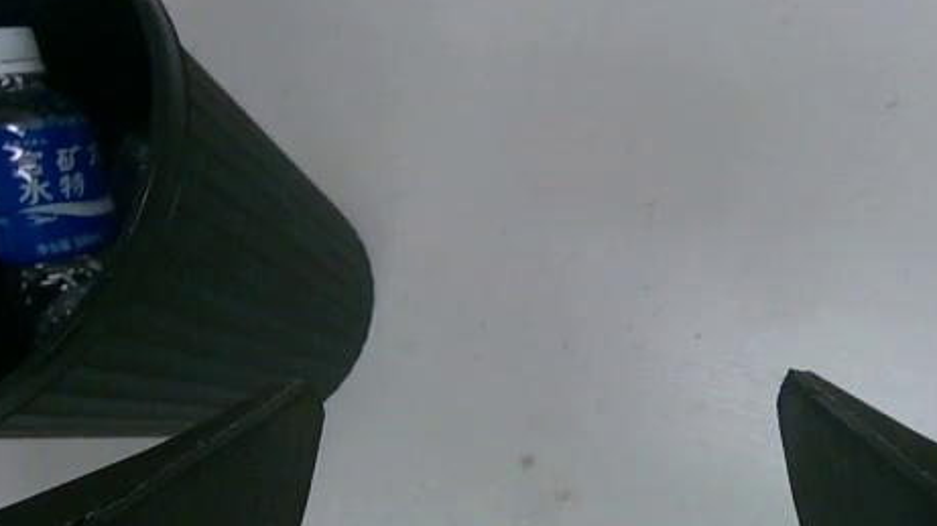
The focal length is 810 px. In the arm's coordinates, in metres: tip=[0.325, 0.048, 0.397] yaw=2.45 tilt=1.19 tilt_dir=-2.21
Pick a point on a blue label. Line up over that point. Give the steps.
Blue label: pixel (35, 181)
Where the gripper would land: (652, 502)
Offset right in the image ≈ -0.289 m
Offset up in the image ≈ 0.148 m
Image right, in the arm's axes = (cos(yaw), sin(yaw)) = (cos(2.45), sin(2.45)) = (-0.770, 0.638)
Image up, in the arm's axes = (-sin(yaw), cos(yaw)) = (-0.638, -0.770)
Move = offset right × image right + offset up × image up = -0.289 × (-0.770, 0.638) + 0.148 × (-0.638, -0.770) = (0.128, -0.298) m
Target = tip + move = (0.325, 0.048) + (0.128, -0.298) = (0.453, -0.250) m
Distance to move = √(0.128² + (-0.298)²) = 0.324 m
Lined up to begin with (within 0.02 m)? 0.324 ≥ 0.02, so no
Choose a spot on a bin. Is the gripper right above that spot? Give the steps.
Bin: pixel (171, 334)
Where the gripper would land: (652, 502)
Offset right in the image ≈ -0.179 m
Offset up in the image ≈ 0.057 m
Image right, in the arm's axes = (cos(yaw), sin(yaw)) = (cos(2.45), sin(2.45)) = (-0.770, 0.638)
Image up, in the arm's axes = (-sin(yaw), cos(yaw)) = (-0.638, -0.770)
Move = offset right × image right + offset up × image up = -0.179 × (-0.770, 0.638) + 0.057 × (-0.638, -0.770) = (0.101, -0.158) m
Target = tip + move = (0.325, 0.048) + (0.101, -0.158) = (0.426, -0.110) m
Distance to move = √(0.101² + (-0.158)²) = 0.188 m
Lined up (within 0.02 m)? 0.188 ≥ 0.02, so no
